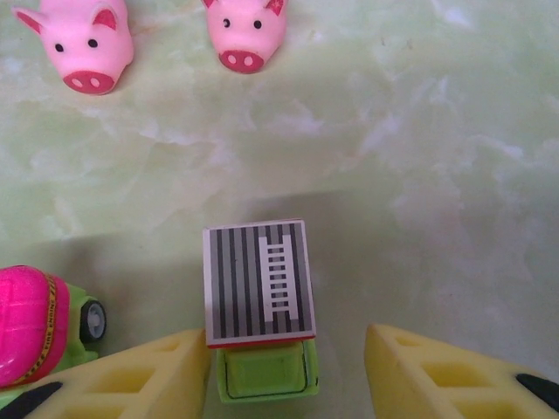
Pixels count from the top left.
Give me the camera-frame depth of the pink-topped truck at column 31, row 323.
83 millimeters.
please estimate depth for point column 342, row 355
112 millimeters.
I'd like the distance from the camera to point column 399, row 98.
140 millimeters.
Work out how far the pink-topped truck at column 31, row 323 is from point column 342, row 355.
89 millimeters.
